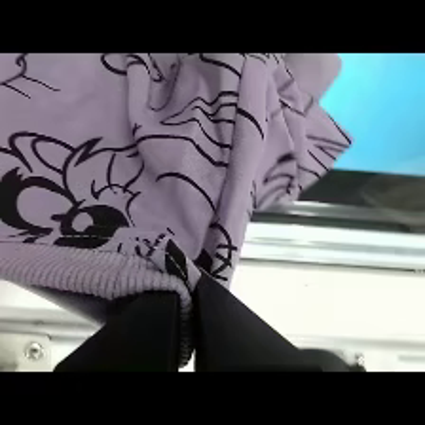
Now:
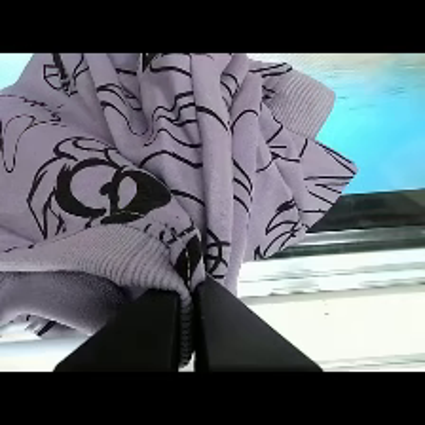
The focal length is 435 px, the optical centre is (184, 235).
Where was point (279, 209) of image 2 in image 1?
[280, 161]
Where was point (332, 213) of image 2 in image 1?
[325, 183]
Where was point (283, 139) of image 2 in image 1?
[292, 92]
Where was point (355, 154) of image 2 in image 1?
[354, 126]
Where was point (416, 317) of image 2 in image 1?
[389, 300]
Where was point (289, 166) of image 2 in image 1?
[294, 118]
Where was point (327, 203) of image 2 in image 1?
[321, 167]
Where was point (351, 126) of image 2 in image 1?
[354, 97]
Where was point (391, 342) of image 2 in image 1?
[363, 323]
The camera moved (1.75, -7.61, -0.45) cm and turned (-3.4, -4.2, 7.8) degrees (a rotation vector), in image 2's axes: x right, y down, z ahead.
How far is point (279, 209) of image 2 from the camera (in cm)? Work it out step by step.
Match in image 1: (280, 161)
Lens distortion: small
Without the rotation = (280, 161) rotated by (3.4, 4.2, -7.8) degrees = (302, 118)
Disparity in y = 118 - 209 = -91 px
Pixels from centre = 118 - 235 = -117 px
Depth = (focal length * move down - pixels from centre * move ahead) / disparity = (435 * (-7.61) - (-117) * (-0.45)) / (-91) = (-3310.35 - 52.65) / (-91) = -3363 / (-91) = 37.0 cm
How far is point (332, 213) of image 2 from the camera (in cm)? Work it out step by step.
Match in image 1: (325, 183)
Lens distortion: small
Without the rotation = (325, 183) rotated by (3.4, 4.2, -7.8) degrees = (352, 133)
Disparity in y = 133 - 213 = -80 px
Pixels from centre = 133 - 235 = -102 px
Depth = (focal length * move down - pixels from centre * move ahead) / disparity = (435 * (-7.61) - (-102) * (-0.45)) / (-80) = (-3310.35 - 45.9) / (-80) = -3356.25 / (-80) = 42.0 cm
